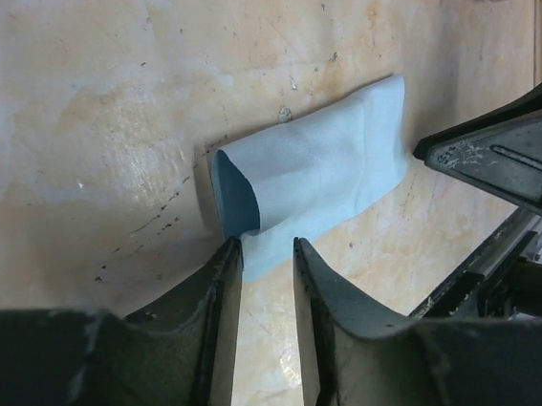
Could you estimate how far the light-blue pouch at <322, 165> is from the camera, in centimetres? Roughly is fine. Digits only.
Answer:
16
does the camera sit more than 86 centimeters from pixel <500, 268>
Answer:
No.
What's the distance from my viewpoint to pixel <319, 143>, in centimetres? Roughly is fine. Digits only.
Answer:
16
